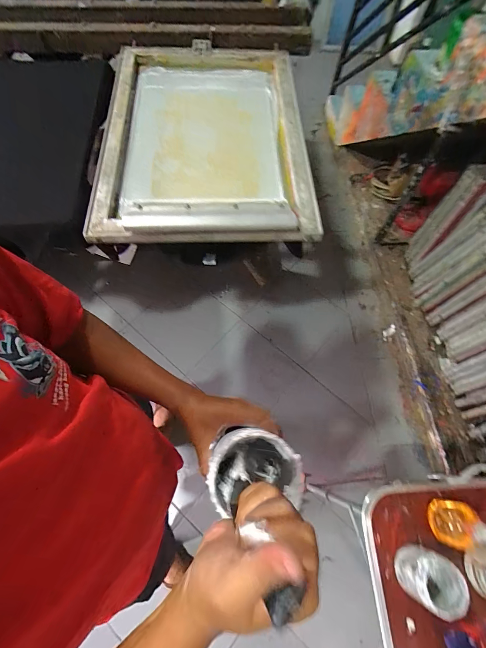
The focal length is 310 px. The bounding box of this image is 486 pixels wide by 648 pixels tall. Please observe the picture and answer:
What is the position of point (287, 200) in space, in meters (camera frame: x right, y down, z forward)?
(0.101, -0.277, 0.692)

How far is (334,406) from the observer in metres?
1.435

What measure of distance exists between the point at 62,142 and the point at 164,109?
15.82 inches

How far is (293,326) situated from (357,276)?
506mm

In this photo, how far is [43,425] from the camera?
231 millimetres

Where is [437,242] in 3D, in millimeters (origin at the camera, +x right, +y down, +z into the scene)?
(872, -363, 1384)

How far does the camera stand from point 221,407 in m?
0.411

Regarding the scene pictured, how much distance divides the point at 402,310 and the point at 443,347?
9.74 inches

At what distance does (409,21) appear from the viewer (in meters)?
1.505

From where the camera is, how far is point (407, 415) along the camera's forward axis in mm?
1400

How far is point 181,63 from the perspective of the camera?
870 millimetres

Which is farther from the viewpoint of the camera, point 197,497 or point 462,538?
point 197,497

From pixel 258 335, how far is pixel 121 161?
101.9cm

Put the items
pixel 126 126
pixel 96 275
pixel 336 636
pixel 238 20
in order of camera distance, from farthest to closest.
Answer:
pixel 96 275
pixel 336 636
pixel 238 20
pixel 126 126

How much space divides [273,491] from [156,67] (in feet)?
3.657

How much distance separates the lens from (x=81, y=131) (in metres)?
0.968

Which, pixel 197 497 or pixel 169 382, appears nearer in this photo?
pixel 169 382

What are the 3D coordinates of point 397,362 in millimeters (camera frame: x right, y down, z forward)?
(731, 181, 1455)

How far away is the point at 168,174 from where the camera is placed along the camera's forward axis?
2.342 ft

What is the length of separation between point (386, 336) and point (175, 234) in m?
1.305

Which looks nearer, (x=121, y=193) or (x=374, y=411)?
(x=121, y=193)

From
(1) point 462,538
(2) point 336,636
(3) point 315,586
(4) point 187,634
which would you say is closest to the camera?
(3) point 315,586

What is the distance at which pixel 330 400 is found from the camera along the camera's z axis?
4.738 ft
